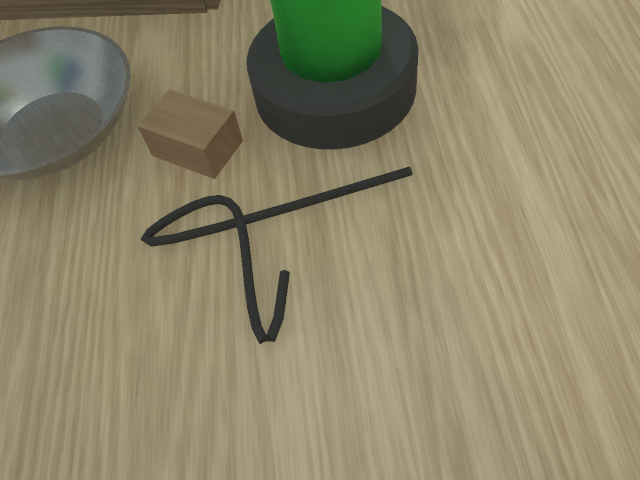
Guess how far pixel (190, 115) is from the lens. Answer in inches. Tell me briefly.
It's 13.4in away.
Guess how far pixel (161, 118) is from the lens. Answer in inches. Tell me briefly.
It's 13.4in away.
Guess how far the bowl located at (57, 98) is from the lens. Answer in inches. Tell me briefly.
It's 15.3in away.
Guess how far the block located at (191, 133) is from the lens. Answer in inches. Tell me briefly.
It's 13.1in away.
